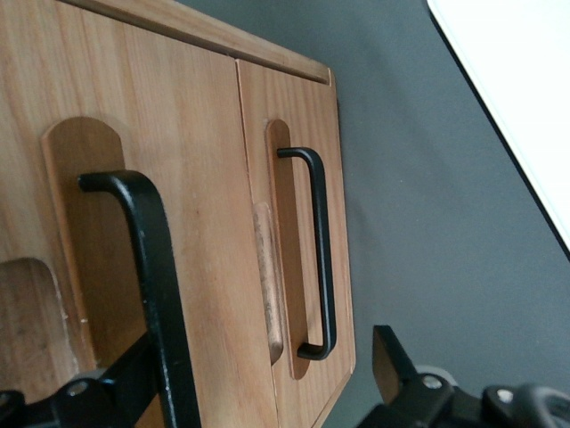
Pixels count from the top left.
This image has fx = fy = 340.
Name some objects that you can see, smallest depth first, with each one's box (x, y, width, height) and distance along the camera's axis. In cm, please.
wooden cabinet: [0, 0, 354, 428]; 17.4 cm
white panel: [428, 0, 142, 248]; 27.7 cm

